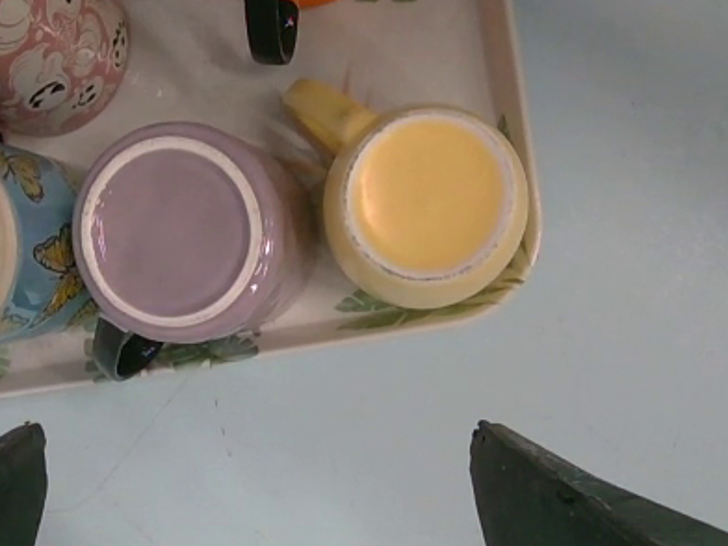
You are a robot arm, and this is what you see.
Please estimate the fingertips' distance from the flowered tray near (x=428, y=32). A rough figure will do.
roughly 25 cm

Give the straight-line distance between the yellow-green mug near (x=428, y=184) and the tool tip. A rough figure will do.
roughly 12 cm

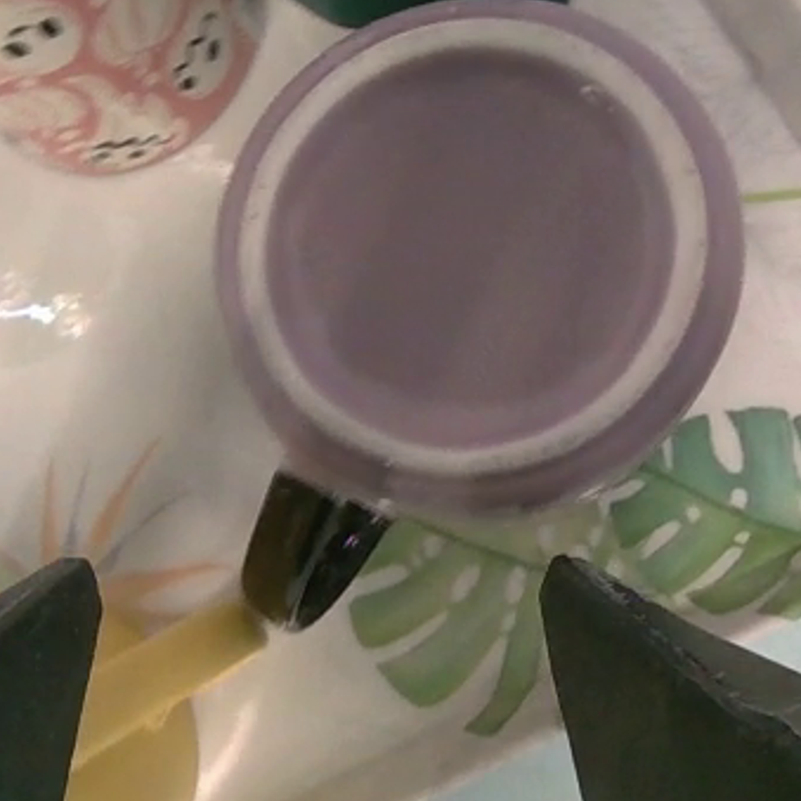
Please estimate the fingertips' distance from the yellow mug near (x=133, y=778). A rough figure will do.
roughly 9 cm

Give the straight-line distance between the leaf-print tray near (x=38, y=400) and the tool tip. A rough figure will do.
roughly 13 cm

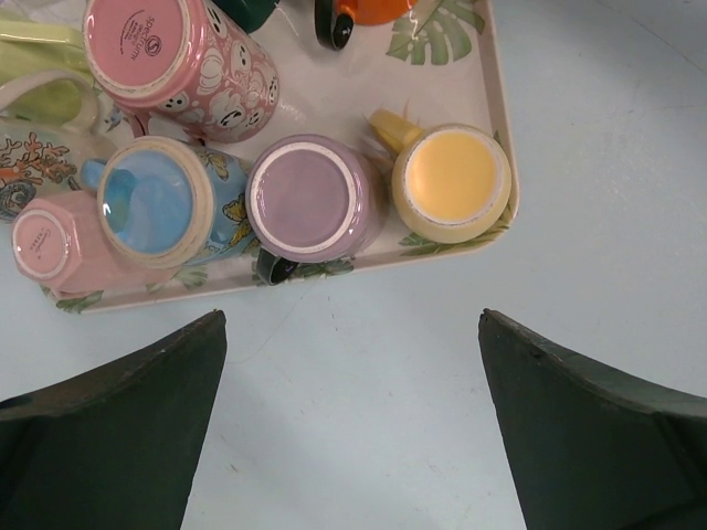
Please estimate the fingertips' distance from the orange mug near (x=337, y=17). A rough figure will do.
roughly 26 cm

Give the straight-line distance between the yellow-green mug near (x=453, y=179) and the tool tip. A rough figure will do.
roughly 13 cm

